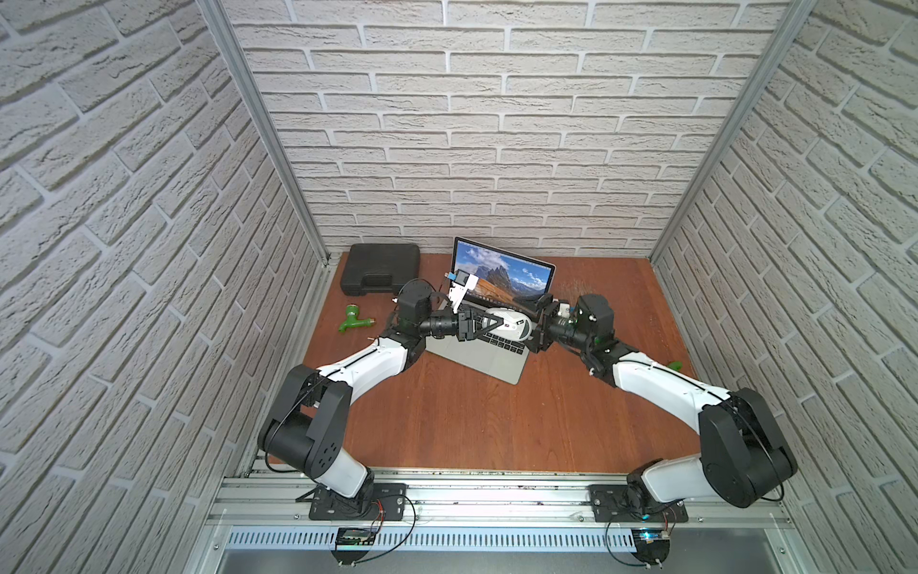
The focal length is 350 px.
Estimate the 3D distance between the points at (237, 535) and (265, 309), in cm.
50.7
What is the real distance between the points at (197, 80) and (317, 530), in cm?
94.6
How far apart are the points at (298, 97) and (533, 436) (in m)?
1.014
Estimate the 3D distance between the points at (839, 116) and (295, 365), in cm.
133.9
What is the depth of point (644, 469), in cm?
66.9
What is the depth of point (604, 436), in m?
0.854
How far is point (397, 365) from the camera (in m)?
0.630
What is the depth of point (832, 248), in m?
0.642
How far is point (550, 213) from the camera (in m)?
1.127
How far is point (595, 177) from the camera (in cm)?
103.1
